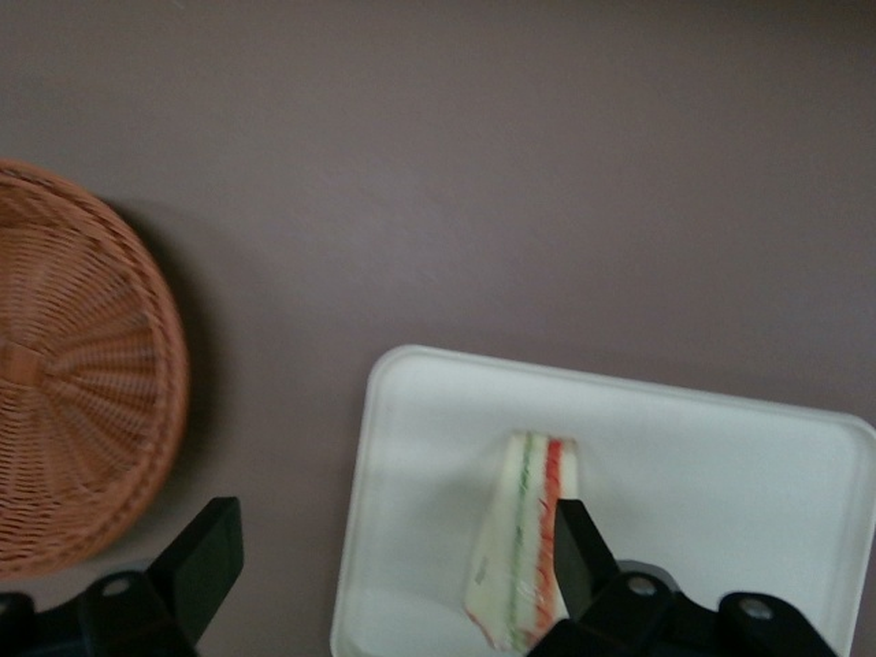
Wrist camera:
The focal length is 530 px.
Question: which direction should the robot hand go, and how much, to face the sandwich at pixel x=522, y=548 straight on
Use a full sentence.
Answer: 7.4 centimetres to the right and 14.7 centimetres down should do it.

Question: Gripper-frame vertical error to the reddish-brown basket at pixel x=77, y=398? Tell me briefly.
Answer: Shift 3.6 centimetres down.

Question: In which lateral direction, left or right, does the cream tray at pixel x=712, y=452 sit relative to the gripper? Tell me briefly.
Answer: I'm going with right.

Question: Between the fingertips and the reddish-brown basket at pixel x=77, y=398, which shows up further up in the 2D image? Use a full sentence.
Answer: The reddish-brown basket at pixel x=77, y=398 is further up in the 2D image.

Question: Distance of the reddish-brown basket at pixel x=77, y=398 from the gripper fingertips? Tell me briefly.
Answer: I'd put it at 35.8 centimetres.

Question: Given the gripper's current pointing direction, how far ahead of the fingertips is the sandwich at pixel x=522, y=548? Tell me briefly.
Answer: Looks like 21.7 centimetres.

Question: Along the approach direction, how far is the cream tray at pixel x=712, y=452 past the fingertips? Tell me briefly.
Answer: 21.8 centimetres in the pointing direction.

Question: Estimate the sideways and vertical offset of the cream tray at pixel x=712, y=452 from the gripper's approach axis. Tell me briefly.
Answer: Shift 21.4 centimetres to the right and 7.1 centimetres down.

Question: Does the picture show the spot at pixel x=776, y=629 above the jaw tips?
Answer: No.

